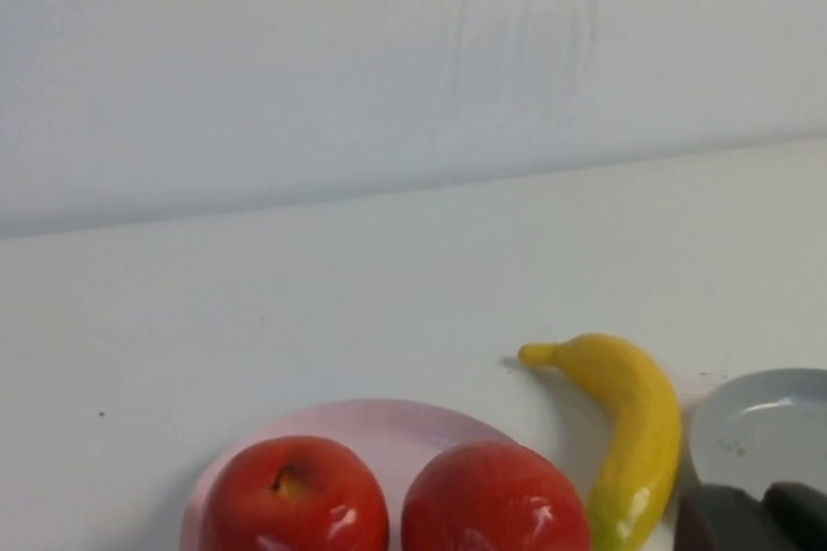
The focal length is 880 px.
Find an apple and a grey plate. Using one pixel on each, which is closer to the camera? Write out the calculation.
Apple: at (295, 513), depth: about 34.9 cm
Grey plate: at (810, 425), depth: about 51.9 cm
Compare the depths: 34.9 < 51.9
Closer to the camera: apple
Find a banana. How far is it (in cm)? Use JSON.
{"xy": [618, 374], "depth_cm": 50.8}
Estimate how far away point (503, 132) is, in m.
0.77
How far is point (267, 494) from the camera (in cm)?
35.6
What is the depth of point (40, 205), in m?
0.66
